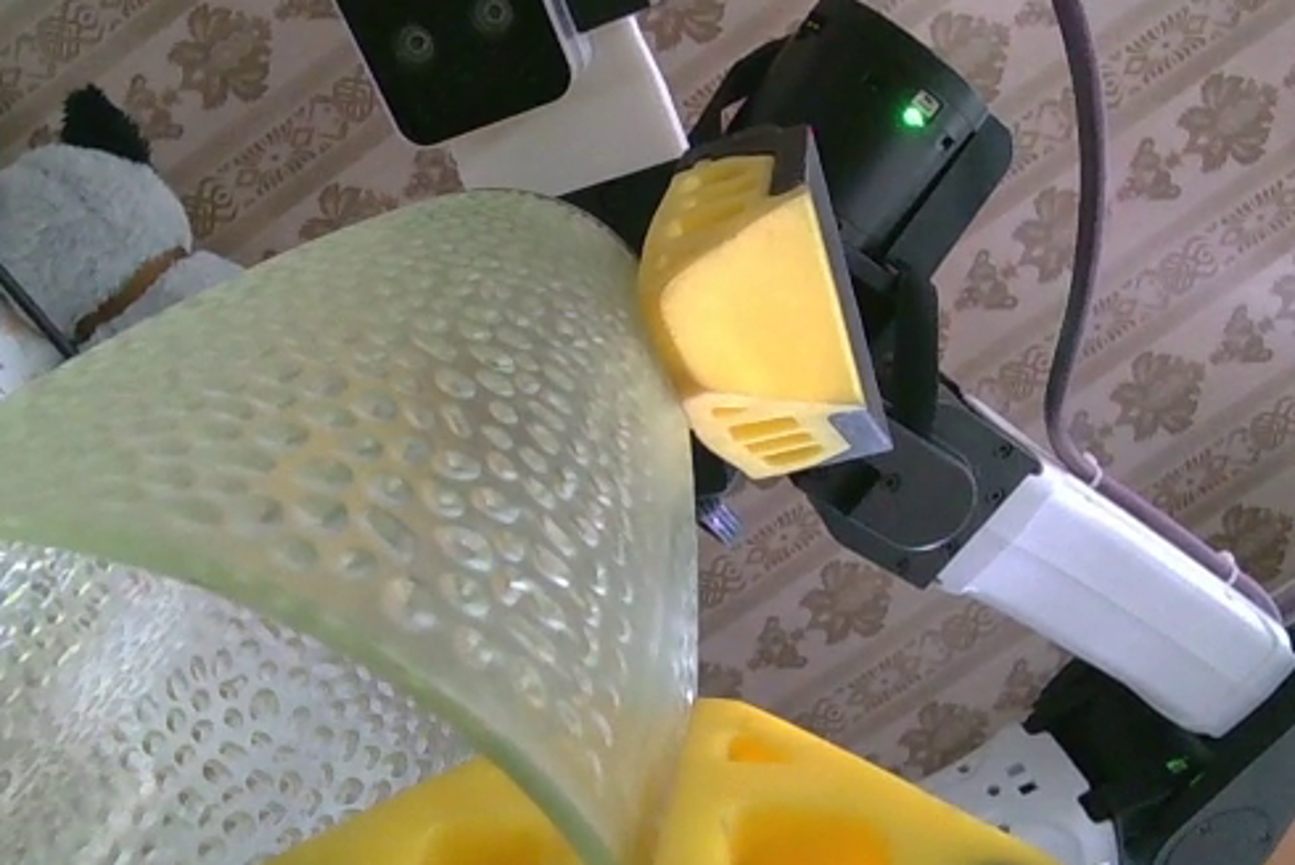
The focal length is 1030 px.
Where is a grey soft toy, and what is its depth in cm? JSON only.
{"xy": [80, 215], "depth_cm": 55.8}
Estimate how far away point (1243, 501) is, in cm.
76.4
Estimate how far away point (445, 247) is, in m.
0.118
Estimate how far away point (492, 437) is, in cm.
8.3
